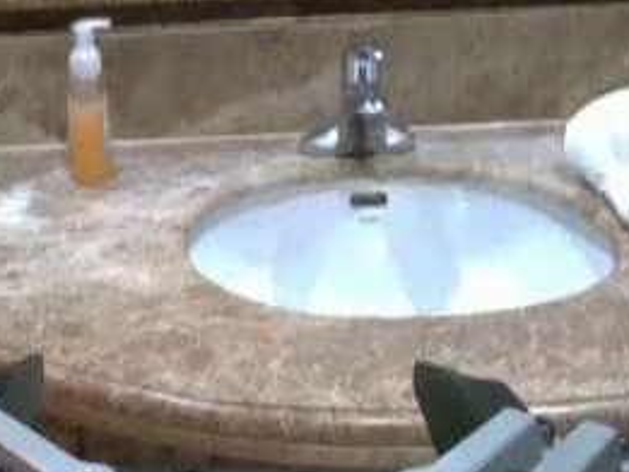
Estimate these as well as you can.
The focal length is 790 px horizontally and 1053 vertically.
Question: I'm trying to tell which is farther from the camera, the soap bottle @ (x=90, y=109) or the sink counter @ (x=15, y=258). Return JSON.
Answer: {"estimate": "soap bottle"}

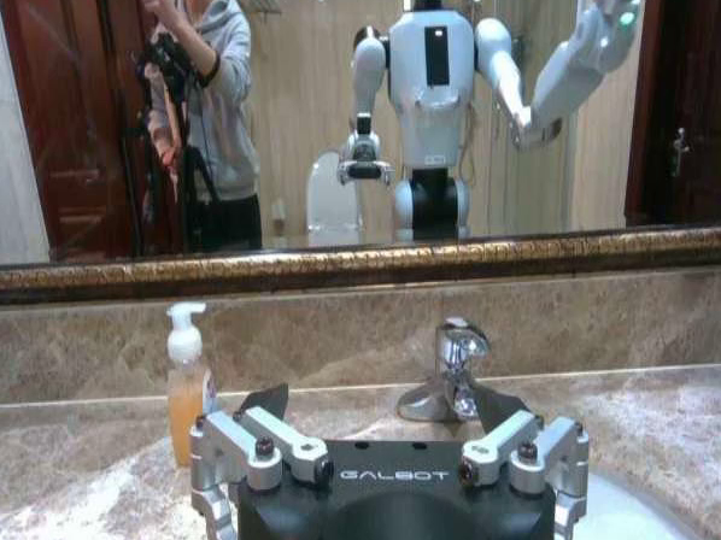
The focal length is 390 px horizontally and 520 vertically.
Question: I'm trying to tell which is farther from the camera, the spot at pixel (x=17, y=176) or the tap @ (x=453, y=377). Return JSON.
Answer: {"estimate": "spot at pixel (x=17, y=176)"}

